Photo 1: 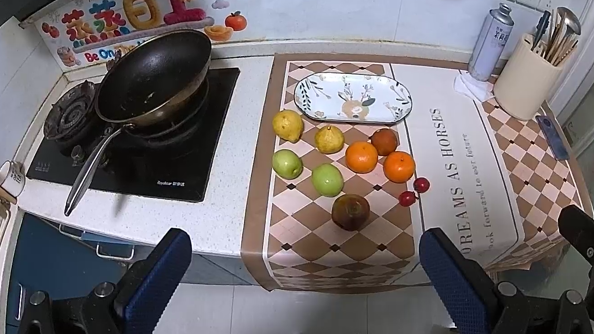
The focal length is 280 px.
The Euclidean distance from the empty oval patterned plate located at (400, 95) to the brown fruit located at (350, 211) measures 34 cm.
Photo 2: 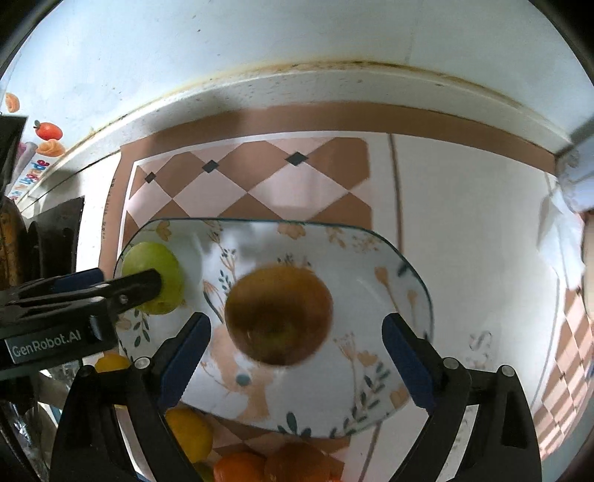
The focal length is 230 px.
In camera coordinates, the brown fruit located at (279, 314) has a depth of 11 cm.
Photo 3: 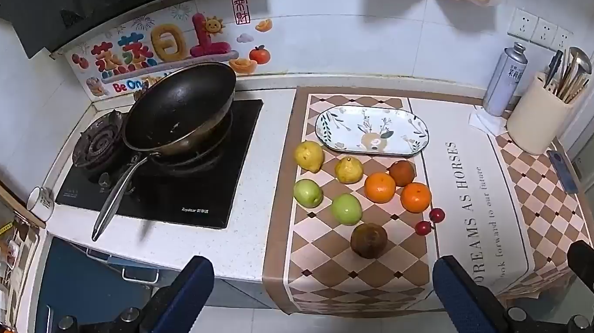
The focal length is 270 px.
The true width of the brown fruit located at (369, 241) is 7 cm.
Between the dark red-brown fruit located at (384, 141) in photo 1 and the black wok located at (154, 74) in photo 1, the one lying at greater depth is the black wok.
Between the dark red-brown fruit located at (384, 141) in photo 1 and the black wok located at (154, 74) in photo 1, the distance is 60 cm.
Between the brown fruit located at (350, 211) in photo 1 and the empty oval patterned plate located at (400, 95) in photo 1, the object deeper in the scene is the empty oval patterned plate.
